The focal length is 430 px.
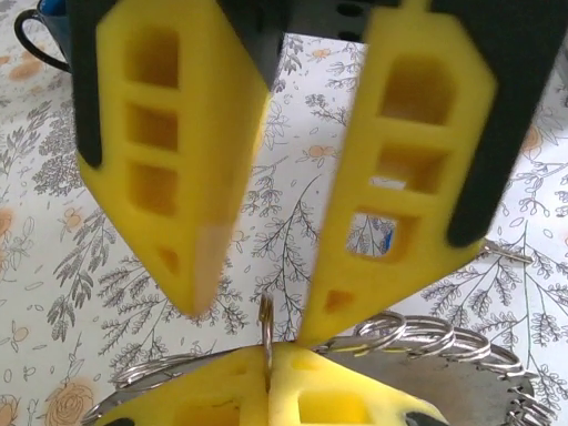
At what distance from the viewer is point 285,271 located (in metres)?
0.27

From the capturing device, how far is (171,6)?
6.7 centimetres

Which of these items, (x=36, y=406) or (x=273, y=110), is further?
(x=273, y=110)

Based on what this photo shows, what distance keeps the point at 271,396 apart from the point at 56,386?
0.721ft

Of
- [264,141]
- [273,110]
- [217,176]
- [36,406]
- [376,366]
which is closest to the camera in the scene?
[217,176]

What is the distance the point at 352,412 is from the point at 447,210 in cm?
3.7

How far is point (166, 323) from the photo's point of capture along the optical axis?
0.832 feet

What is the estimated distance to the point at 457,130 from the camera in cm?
6.5

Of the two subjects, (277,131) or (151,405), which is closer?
(151,405)

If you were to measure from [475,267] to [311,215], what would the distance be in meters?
0.10

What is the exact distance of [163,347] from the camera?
0.800 feet

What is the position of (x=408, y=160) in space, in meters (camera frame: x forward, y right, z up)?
(0.072, 0.020, 0.009)

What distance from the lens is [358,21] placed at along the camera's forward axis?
0.361 feet

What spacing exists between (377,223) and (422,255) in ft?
0.70

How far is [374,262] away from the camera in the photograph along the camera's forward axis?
7.5 cm

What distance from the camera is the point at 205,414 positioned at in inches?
2.82

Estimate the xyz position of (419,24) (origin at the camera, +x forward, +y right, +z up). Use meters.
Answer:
(0.061, 0.019, 0.026)

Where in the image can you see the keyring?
(457, 392)
